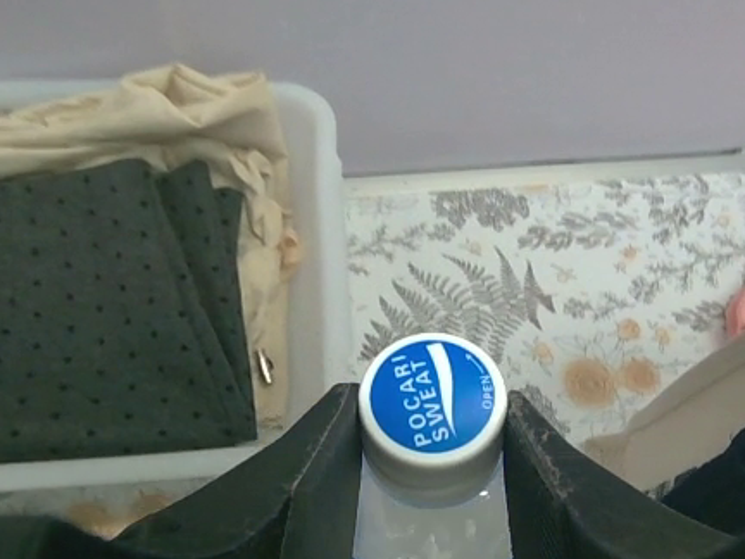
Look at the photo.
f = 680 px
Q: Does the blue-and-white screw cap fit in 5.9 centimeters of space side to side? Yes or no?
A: yes
